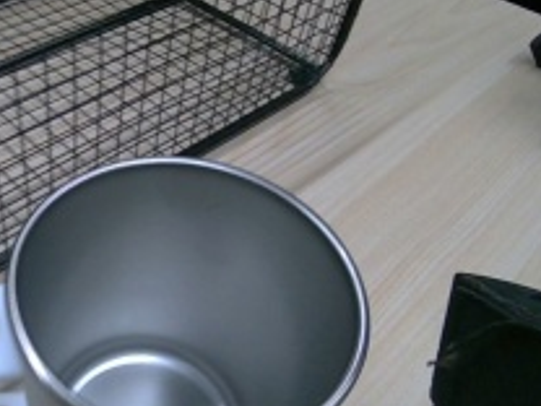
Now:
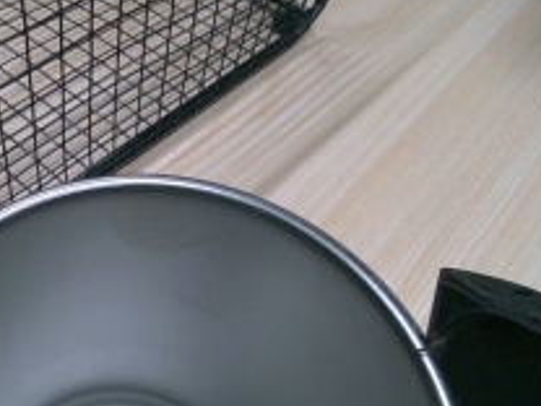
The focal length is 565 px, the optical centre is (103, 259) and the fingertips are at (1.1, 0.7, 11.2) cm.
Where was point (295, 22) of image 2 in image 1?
[307, 75]
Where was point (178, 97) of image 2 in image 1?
[207, 128]
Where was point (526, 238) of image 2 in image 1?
[488, 255]
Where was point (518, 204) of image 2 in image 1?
[484, 229]
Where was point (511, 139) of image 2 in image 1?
[483, 178]
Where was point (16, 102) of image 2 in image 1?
[88, 119]
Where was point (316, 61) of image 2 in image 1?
[323, 108]
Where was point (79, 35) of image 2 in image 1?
[133, 75]
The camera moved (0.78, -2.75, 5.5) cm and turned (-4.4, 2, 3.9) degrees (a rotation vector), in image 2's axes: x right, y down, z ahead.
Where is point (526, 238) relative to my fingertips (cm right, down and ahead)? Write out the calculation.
Match in image 1: (488, 255)
Lens distortion: small
Without the rotation = (488, 255) rotated by (4.4, -2, -3.9) degrees = (459, 187)
Shift in x = 459 - 526 = -67 px
Pixels from centre = 459 - 103 = 356 px
Depth = (focal length * move right - pixels from centre * move ahead) / shift = (565 * 0.78 - 356 * 5.5) / (-67) = (440.7 - 1958) / (-67) = -1517.3 / (-67) = 22.6 cm
Right of the camera: about 17.1 cm
Down from the camera: about -0.9 cm
From the fingertips = (right, down, depth) - fingertips = (17.1, -0.9, 22.6) - (1.1, 0.7, 11.2) = (16.0, -1.6, 11.4) cm
Would closing now pinch that exact spot? no
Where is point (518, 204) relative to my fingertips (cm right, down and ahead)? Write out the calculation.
Match in image 1: (484, 229)
Lens distortion: small
Without the rotation = (484, 229) rotated by (4.4, -2, -3.9) degrees = (455, 162)
Shift in x = 455 - 518 = -63 px
Pixels from centre = 455 - 103 = 352 px
Depth = (focal length * move right - pixels from centre * move ahead) / shift = (565 * 0.78 - 352 * 5.5) / (-63) = (440.7 - 1936) / (-63) = -1495.3 / (-63) = 23.7 cm
Right of the camera: about 17.6 cm
Down from the camera: about -2.3 cm
From the fingertips = (right, down, depth) - fingertips = (17.6, -2.3, 23.7) - (1.1, 0.7, 11.2) = (16.5, -3.0, 12.5) cm
Would closing now pinch that exact spot? no
